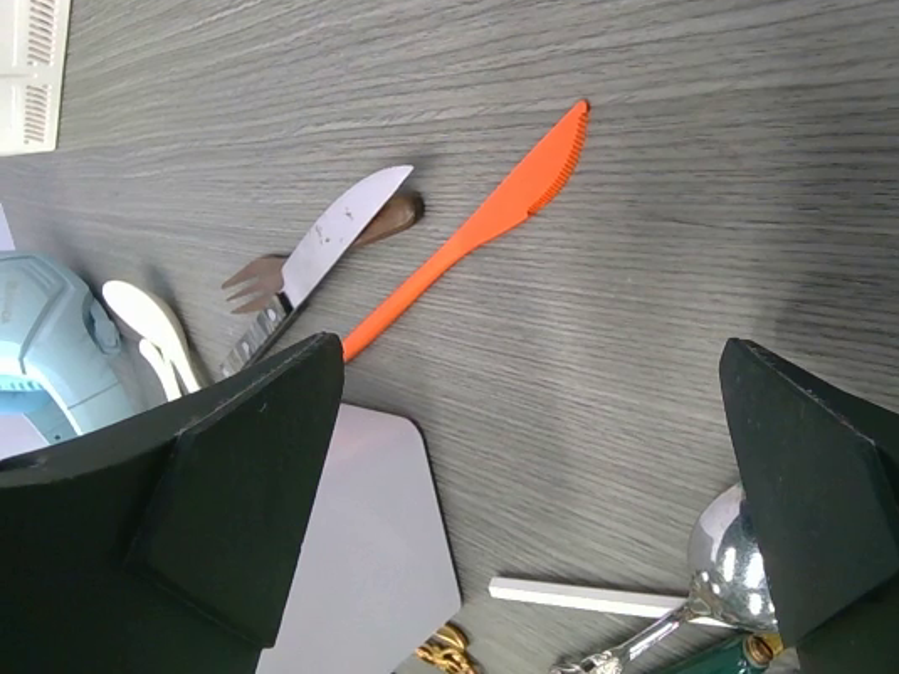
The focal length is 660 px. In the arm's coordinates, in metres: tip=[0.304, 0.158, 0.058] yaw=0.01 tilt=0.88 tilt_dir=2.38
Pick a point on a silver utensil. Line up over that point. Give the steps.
Silver utensil: at (730, 589)
Spot straight below the gripper: (633, 301)
Gap right in the image ~ 0.038 m
Gap up in the image ~ -0.070 m
Image right, in the arm's axes = (cos(yaw), sin(yaw)) = (cos(0.01), sin(0.01)) = (1.000, 0.010)
Image up, in the arm's axes = (-sin(yaw), cos(yaw)) = (-0.010, 1.000)
Move = gap right * image right + gap up * image up = 0.038 * (1.000, 0.010) + (-0.070) * (-0.010, 1.000) = (0.039, -0.070) m
Goal = tip + move = (0.304, 0.158) + (0.039, -0.070) = (0.343, 0.088) m
Length of the move = sqrt(0.039**2 + (-0.070)**2) = 0.080 m
Lined up already (within 0.02 m)? 0.080 >= 0.02, so no
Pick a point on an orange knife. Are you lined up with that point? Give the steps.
Orange knife: at (540, 177)
Spot straight below the gripper: (633, 301)
Gap right in the image ~ -0.031 m
Gap up in the image ~ 0.030 m
Image right, in the arm's axes = (cos(yaw), sin(yaw)) = (cos(0.01), sin(0.01)) = (1.000, 0.010)
Image up, in the arm's axes = (-sin(yaw), cos(yaw)) = (-0.010, 1.000)
Move = gap right * image right + gap up * image up = -0.031 * (1.000, 0.010) + 0.030 * (-0.010, 1.000) = (-0.031, 0.030) m
Goal = tip + move = (0.304, 0.158) + (-0.031, 0.030) = (0.273, 0.188) m
Length of the move = sqrt((-0.031)**2 + 0.030**2) = 0.043 m
Lined up (within 0.02 m)? 0.043 >= 0.02, so no
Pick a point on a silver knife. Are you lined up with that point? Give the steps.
Silver knife: at (357, 207)
Spot straight below the gripper: (633, 301)
Gap right in the image ~ -0.107 m
Gap up in the image ~ 0.013 m
Image right, in the arm's axes = (cos(yaw), sin(yaw)) = (cos(0.01), sin(0.01)) = (1.000, 0.010)
Image up, in the arm's axes = (-sin(yaw), cos(yaw)) = (-0.010, 1.000)
Move = gap right * image right + gap up * image up = -0.107 * (1.000, 0.010) + 0.013 * (-0.010, 1.000) = (-0.107, 0.012) m
Goal = tip + move = (0.304, 0.158) + (-0.107, 0.012) = (0.197, 0.170) m
Length of the move = sqrt((-0.107)**2 + 0.012**2) = 0.108 m
Lined up (within 0.02 m)? 0.108 >= 0.02, so no
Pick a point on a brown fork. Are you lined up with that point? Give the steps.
Brown fork: at (259, 279)
Spot straight below the gripper: (633, 301)
Gap right in the image ~ -0.205 m
Gap up in the image ~ -0.038 m (measured parallel to the ground, though from here the point appears above the landing spot)
Image right, in the arm's axes = (cos(yaw), sin(yaw)) = (cos(0.01), sin(0.01)) = (1.000, 0.010)
Image up, in the arm's axes = (-sin(yaw), cos(yaw)) = (-0.010, 1.000)
Move = gap right * image right + gap up * image up = -0.205 * (1.000, 0.010) + (-0.038) * (-0.010, 1.000) = (-0.205, -0.040) m
Goal = tip + move = (0.304, 0.158) + (-0.205, -0.040) = (0.099, 0.118) m
Length of the move = sqrt((-0.205)**2 + (-0.040)**2) = 0.209 m
Lined up (within 0.02 m)? 0.209 >= 0.02, so no
